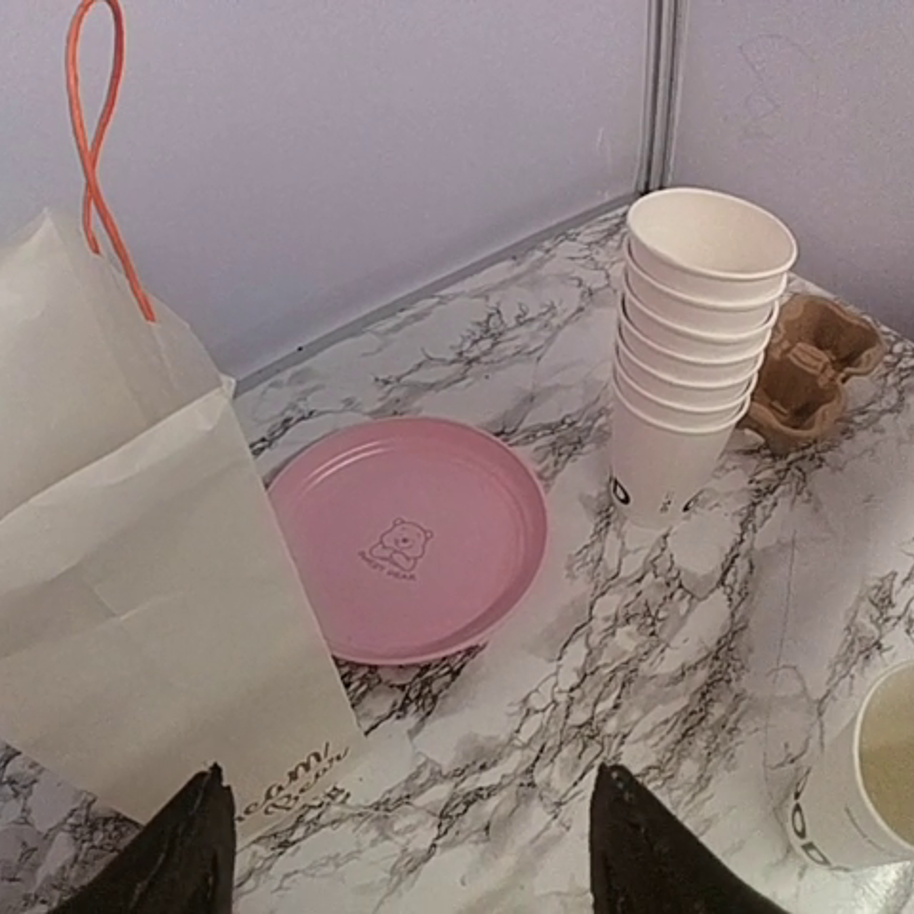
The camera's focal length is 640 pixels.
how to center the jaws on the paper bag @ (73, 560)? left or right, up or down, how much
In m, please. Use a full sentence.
To aim the arm at the paper bag @ (73, 560), jog it 0.082 m to the left and 0.008 m up.

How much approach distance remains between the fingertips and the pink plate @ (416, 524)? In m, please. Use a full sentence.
The approach-axis offset between the TCP and the pink plate @ (416, 524) is 0.324 m.

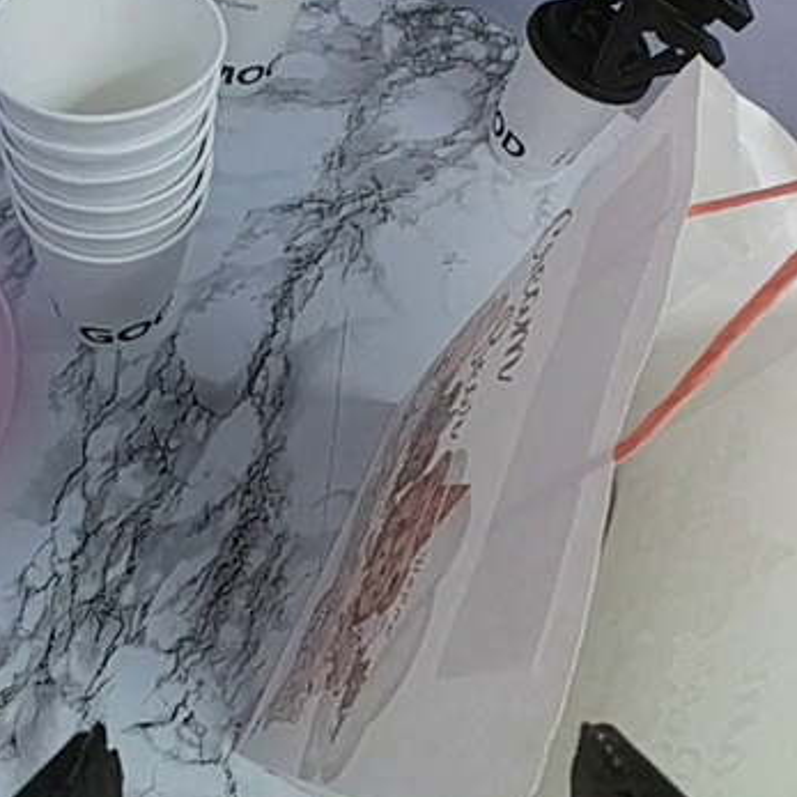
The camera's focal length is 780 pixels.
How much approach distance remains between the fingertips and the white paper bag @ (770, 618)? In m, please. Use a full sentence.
The approach-axis offset between the TCP and the white paper bag @ (770, 618) is 0.099 m.

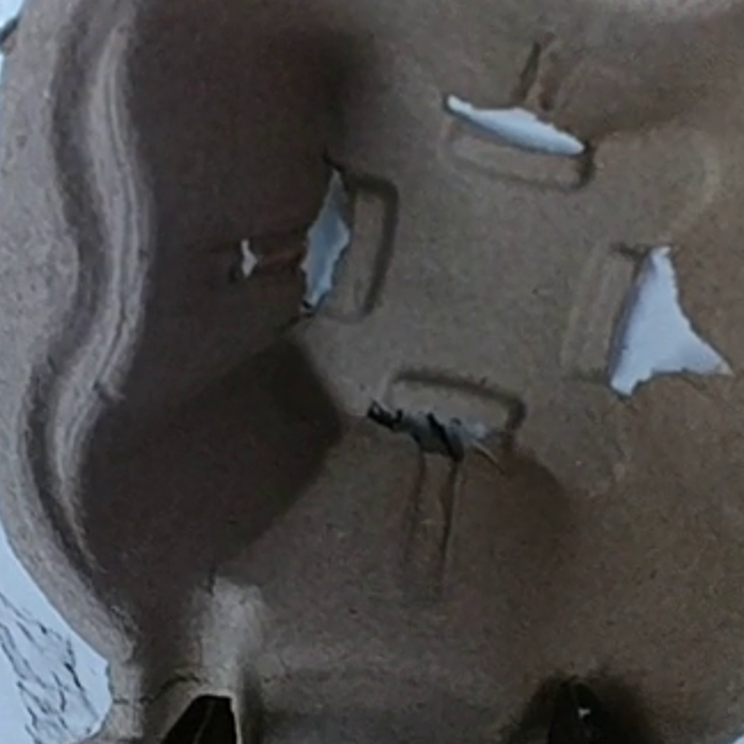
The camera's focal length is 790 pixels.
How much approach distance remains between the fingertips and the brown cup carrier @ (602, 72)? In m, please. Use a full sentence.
The approach-axis offset between the TCP and the brown cup carrier @ (602, 72) is 0.035 m.

